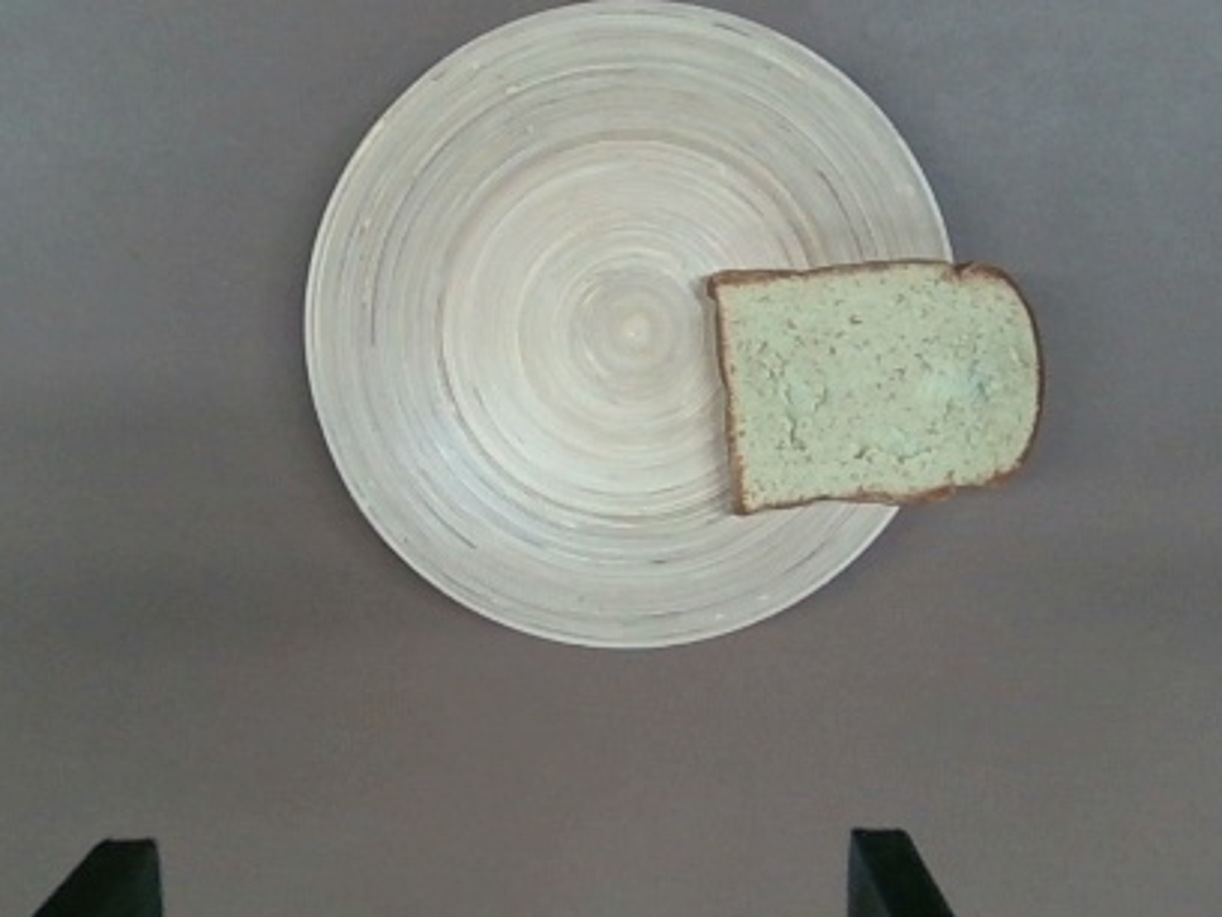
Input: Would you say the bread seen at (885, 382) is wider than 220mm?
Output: Nope.
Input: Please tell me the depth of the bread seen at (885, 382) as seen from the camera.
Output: Around 52.5cm.
